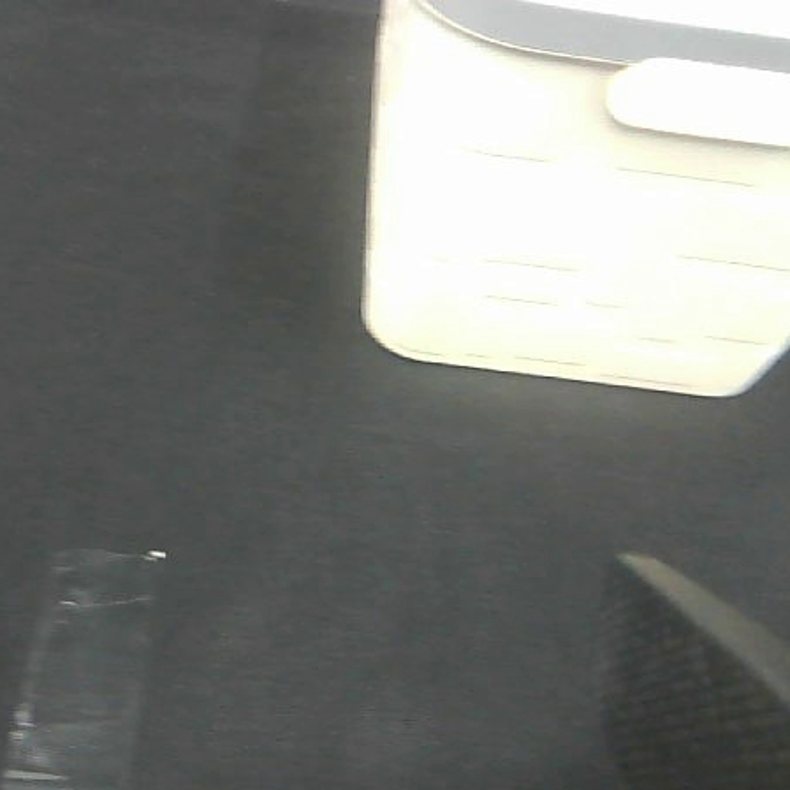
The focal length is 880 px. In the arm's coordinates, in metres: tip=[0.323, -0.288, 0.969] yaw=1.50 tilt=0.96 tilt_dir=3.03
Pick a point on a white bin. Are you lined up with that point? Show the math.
White bin: at (592, 229)
Spot straight below the gripper: below the picture
Gap right in the picture ~ 0.143 m
Gap up in the picture ~ 0.227 m
Picture right, in the arm's axes = (cos(yaw), sin(yaw)) = (cos(1.50), sin(1.50)) = (0.071, 0.997)
Picture up, in the arm's axes = (-sin(yaw), cos(yaw)) = (-0.997, 0.071)
Move = gap right * picture right + gap up * picture up = 0.143 * (0.071, 0.997) + 0.227 * (-0.997, 0.071) = (-0.216, 0.159) m
Target = tip + move = (0.323, -0.288) + (-0.216, 0.159) = (0.107, -0.129) m
Distance to move = sqrt((-0.216)**2 + 0.159**2) = 0.268 m
Lined up (within 0.02 m)? 0.268 >= 0.02, so no
